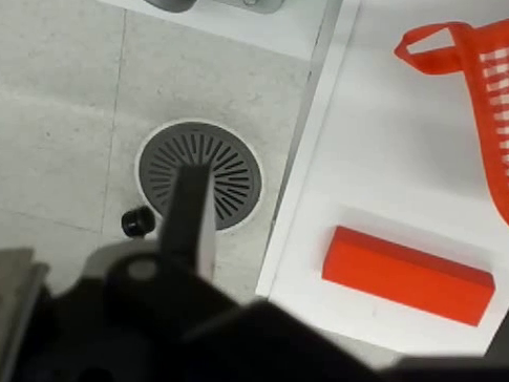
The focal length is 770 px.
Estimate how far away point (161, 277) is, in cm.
11.2
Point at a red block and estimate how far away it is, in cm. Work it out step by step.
Position in the image: (379, 268)
Edges: (327, 251), (488, 301)
Size in pixels = sqrt((488 - 327)^2 + (301 - 251)^2) = 169 px
True size: about 9.3 cm
Depth = focal length * true size / size in pixels = 770 * 9.3 / 169 = 42.4 cm
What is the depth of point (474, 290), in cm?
42.4
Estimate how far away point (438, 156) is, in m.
0.41
